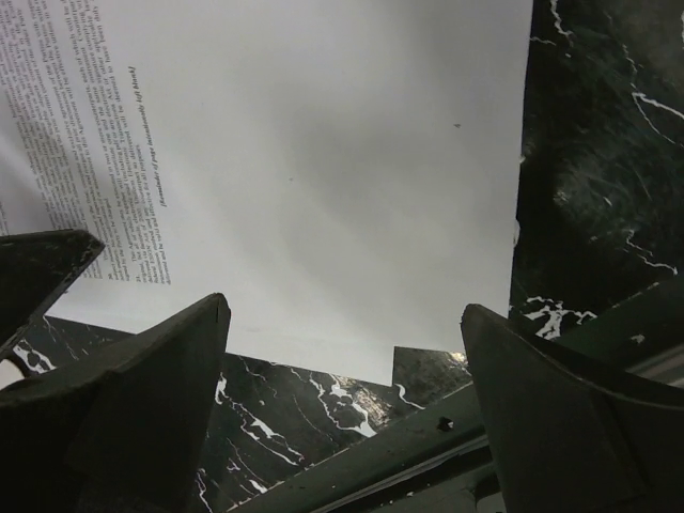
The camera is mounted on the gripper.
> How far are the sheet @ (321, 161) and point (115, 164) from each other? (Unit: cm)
approx. 11.8 cm
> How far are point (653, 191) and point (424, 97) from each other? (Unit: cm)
approx. 9.3 cm
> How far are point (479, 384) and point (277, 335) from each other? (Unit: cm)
approx. 12.7 cm
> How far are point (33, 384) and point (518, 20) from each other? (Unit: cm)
approx. 17.5 cm
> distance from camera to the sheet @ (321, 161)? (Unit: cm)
approx. 18.9 cm
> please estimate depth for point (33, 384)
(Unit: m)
approx. 0.071 m
